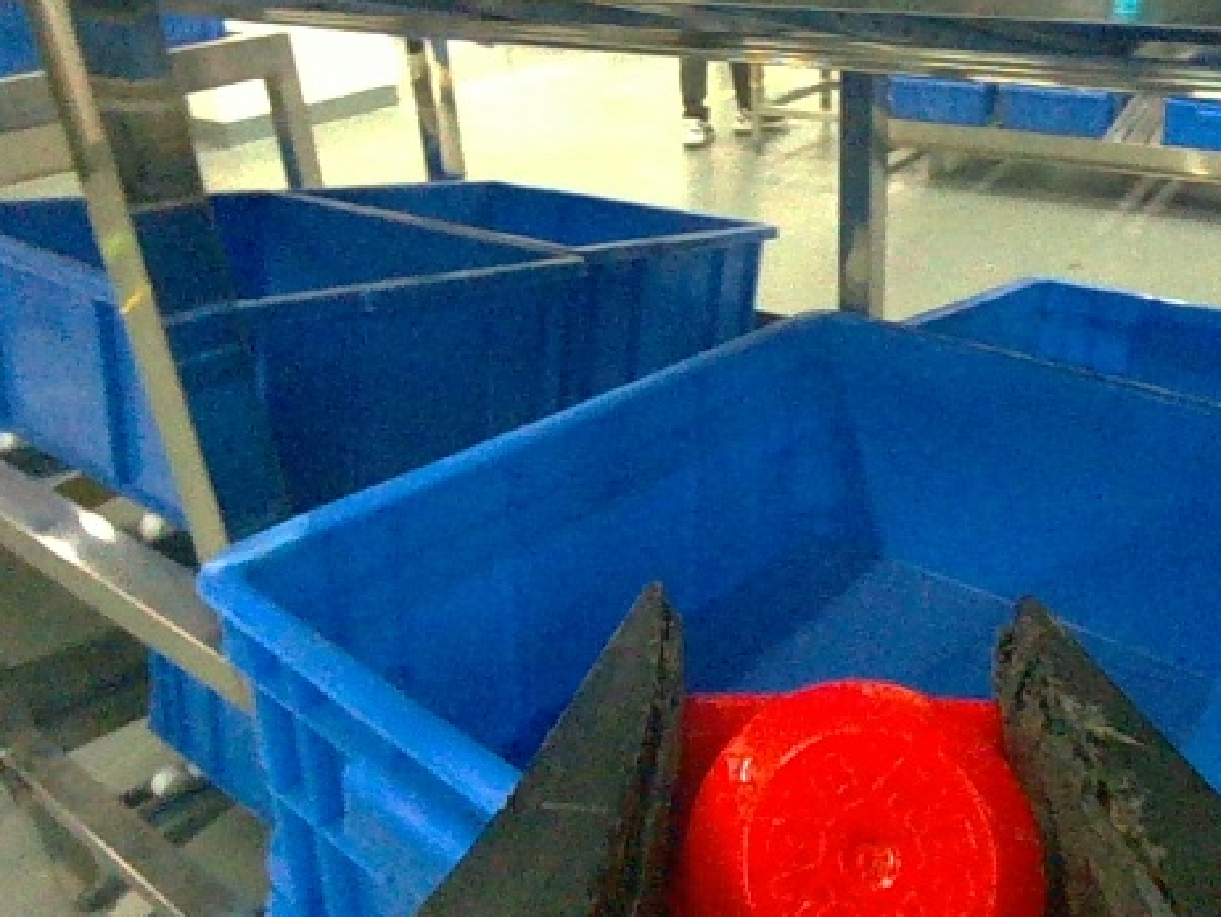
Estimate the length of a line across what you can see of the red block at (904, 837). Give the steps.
True span ≈ 2.6 cm
Opposite edges: (683, 837), (1039, 837)
Span in pixels = 1039 − 683 = 356 px
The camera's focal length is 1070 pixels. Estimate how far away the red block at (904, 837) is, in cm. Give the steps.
Depth = focal length × true span ÷ span in pixels = 1070 × 2.6 ÷ 356 = 7.8 cm
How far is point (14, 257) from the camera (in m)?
0.759
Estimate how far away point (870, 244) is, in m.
1.121
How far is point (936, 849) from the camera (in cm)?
7.5
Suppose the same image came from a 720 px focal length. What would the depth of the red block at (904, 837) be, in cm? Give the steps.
Depth = focal length × true span ÷ span in pixels = 720 × 2.6 ÷ 356 = 5.3 cm
